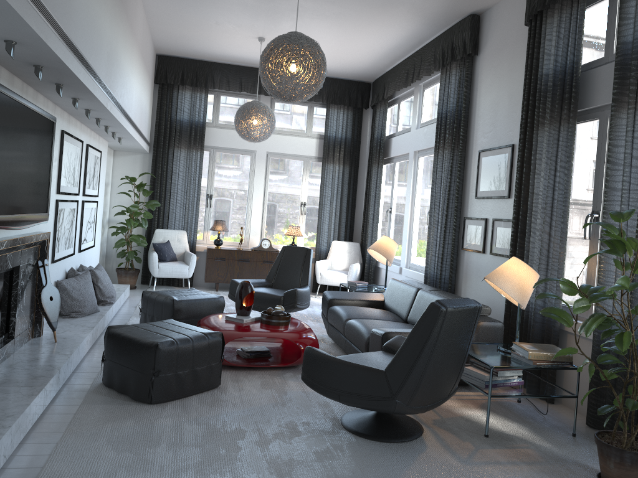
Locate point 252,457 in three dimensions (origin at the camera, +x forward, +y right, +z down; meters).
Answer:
(2.67, -0.32, 1.16)

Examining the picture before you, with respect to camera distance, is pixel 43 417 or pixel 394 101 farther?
pixel 394 101

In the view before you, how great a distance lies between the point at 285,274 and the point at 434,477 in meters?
3.72

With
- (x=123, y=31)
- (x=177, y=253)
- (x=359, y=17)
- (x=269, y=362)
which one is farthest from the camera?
(x=177, y=253)

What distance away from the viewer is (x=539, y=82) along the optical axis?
4255 mm

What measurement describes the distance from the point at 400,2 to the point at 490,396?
12.5 ft

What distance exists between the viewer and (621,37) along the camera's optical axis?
3435 mm

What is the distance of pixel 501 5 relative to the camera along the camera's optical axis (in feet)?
16.8

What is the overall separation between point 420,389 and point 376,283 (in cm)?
518

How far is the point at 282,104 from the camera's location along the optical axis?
8.40 m

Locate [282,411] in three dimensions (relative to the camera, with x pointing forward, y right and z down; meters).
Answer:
(3.30, -0.22, 1.16)

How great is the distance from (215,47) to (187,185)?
77.4 inches

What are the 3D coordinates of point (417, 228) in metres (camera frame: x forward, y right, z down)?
(6.80, 1.22, 0.15)

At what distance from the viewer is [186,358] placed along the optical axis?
340 cm

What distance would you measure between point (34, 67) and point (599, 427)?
3936mm

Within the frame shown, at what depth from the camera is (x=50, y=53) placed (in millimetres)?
2706

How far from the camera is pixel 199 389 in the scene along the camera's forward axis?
3502 mm

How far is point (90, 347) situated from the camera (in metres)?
4.41

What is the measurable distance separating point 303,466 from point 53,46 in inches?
91.8

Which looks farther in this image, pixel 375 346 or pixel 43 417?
pixel 375 346

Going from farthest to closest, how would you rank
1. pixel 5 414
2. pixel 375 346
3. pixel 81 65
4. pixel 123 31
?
1. pixel 123 31
2. pixel 375 346
3. pixel 81 65
4. pixel 5 414

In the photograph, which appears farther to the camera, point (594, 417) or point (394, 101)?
point (394, 101)

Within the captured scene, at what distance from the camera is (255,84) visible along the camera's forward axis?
8.11 meters
